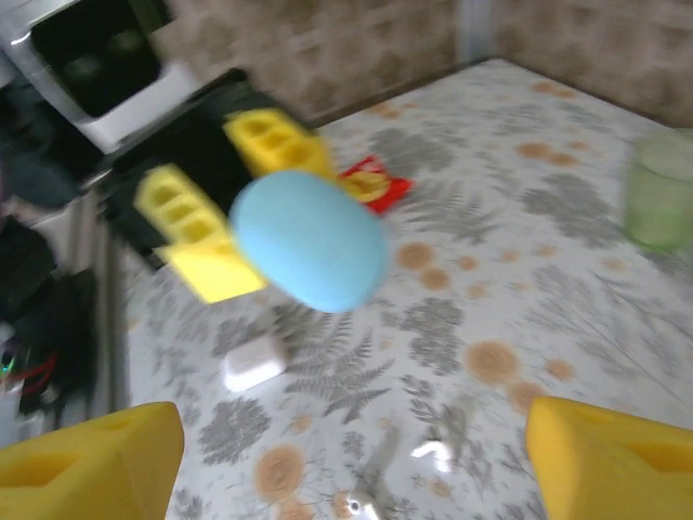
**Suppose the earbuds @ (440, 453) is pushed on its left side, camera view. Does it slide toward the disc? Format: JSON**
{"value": "no"}

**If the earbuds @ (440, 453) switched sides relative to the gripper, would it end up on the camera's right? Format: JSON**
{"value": "no"}

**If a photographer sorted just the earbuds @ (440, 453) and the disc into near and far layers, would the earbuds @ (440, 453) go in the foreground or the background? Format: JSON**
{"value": "the background"}

